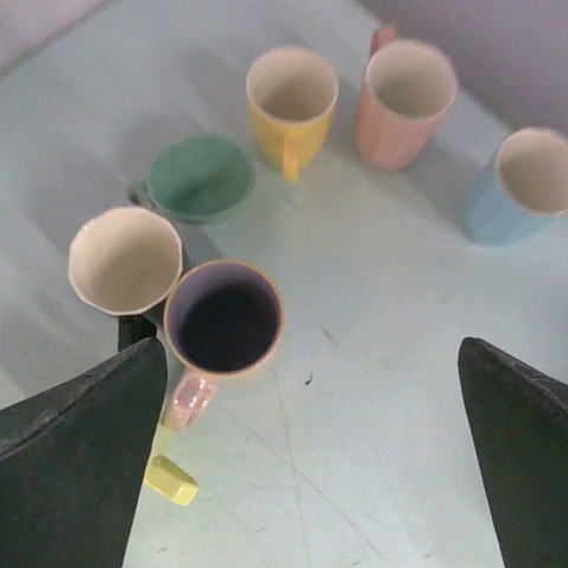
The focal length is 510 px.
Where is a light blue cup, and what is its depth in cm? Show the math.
Position in the image: (534, 183)
Edges: (506, 140), (547, 223)
Size in pixels = sqrt((547 - 506)^2 + (223 - 140)^2) = 93 px
Actual size: about 8.1 cm
Depth = focal length * actual size / size in pixels = 510 * 8.1 / 93 = 44.4 cm
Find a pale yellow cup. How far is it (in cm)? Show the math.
Position in the image: (292, 86)
Edges: (292, 46), (292, 181)
Size in pixels = 181 - 46 = 135 px
Actual size: about 12.1 cm
Depth = focal length * actual size / size in pixels = 510 * 12.1 / 135 = 45.7 cm
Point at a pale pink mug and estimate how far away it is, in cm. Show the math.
Position in the image: (408, 83)
Edges: (391, 171), (419, 42)
Size in pixels = sqrt((419 - 391)^2 + (171 - 42)^2) = 132 px
Actual size: about 12.2 cm
Depth = focal length * actual size / size in pixels = 510 * 12.2 / 132 = 47.1 cm
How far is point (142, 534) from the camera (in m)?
0.425
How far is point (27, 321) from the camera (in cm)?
46.3
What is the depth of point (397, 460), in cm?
46.3
